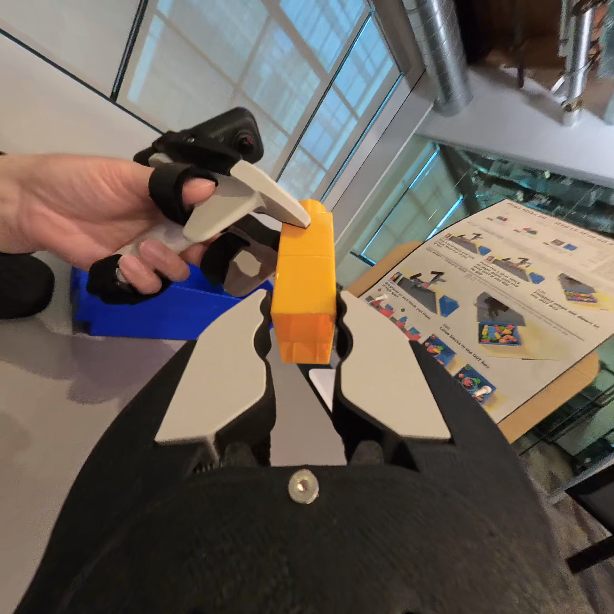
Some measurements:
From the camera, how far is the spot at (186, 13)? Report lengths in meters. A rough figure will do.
1.9 m from the camera.
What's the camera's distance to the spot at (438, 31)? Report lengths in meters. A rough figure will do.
I'd estimate 2.2 m.
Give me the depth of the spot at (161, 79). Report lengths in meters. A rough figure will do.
It's roughly 2.1 m from the lens.
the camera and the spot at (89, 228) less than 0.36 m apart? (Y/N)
Y.
